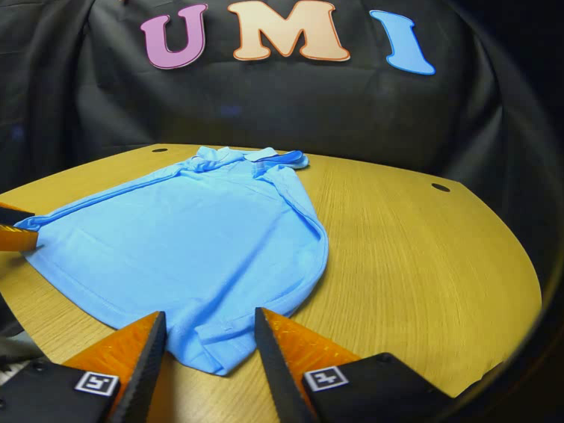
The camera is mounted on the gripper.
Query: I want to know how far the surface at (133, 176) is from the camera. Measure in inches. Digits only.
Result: 16.4
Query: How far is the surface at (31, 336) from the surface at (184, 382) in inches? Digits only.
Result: 4.7
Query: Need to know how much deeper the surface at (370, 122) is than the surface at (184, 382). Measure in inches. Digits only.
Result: 22.0
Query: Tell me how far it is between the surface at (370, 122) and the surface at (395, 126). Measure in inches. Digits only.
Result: 3.3
